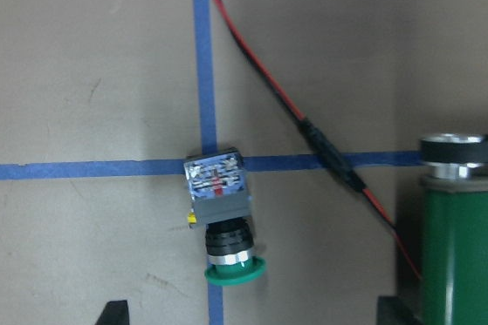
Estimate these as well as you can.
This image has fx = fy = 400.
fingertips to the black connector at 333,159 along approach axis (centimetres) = 10
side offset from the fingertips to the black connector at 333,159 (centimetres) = right: 6
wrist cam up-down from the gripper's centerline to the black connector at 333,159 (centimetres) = up: 5
